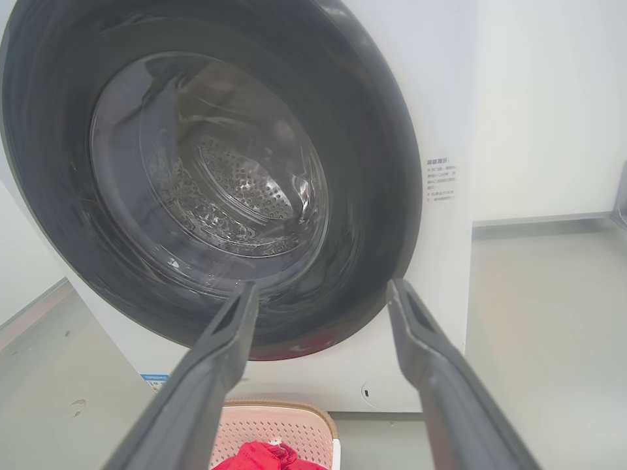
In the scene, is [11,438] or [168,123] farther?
[11,438]

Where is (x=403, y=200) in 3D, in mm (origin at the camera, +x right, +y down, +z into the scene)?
(81, -31, 291)

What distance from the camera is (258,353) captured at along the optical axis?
0.448 metres

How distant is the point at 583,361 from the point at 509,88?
1.842 feet

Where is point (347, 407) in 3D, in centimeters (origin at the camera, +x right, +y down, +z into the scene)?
(5.7, 29.0, 51.8)

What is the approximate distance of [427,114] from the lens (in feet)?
0.911

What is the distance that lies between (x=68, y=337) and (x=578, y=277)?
1.355 m

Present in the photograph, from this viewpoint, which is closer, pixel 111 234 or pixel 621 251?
pixel 111 234

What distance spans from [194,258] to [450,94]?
38.1cm

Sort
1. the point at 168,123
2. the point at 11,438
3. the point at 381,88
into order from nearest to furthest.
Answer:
the point at 381,88 → the point at 168,123 → the point at 11,438

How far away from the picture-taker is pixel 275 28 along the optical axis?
9.67 inches

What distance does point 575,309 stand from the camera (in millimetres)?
604

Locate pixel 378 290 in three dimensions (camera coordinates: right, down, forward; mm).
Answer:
(70, 60, 346)

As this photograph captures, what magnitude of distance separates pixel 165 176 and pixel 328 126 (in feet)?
0.877

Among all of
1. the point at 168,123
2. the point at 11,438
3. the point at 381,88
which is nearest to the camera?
the point at 381,88

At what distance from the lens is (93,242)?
0.391 meters

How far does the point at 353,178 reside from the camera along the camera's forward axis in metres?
0.303

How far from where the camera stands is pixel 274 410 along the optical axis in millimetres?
478

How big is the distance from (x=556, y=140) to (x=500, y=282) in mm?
349

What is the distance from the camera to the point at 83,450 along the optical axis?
0.598 meters

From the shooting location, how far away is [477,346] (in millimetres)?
634

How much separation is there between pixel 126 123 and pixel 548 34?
77.5 centimetres

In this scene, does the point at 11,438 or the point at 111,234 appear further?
the point at 11,438
